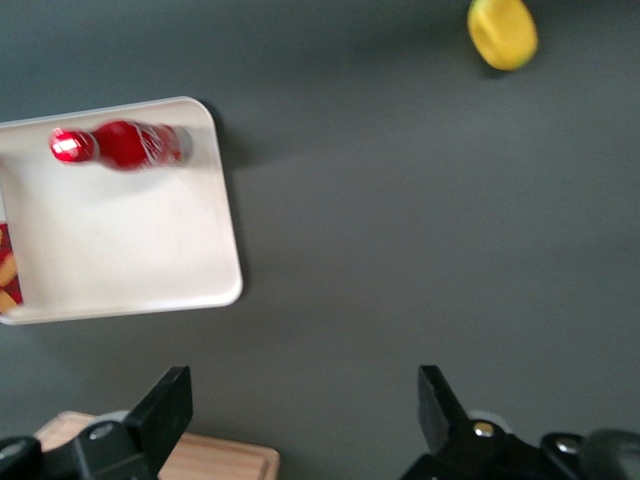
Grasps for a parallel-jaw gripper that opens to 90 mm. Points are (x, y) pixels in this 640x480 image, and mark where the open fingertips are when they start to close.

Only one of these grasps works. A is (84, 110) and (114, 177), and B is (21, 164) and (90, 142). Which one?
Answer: A

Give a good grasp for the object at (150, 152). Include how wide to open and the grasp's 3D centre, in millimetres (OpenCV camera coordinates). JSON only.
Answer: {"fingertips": [[97, 118], [99, 177]], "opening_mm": 50, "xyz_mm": [-197, -80, 332]}

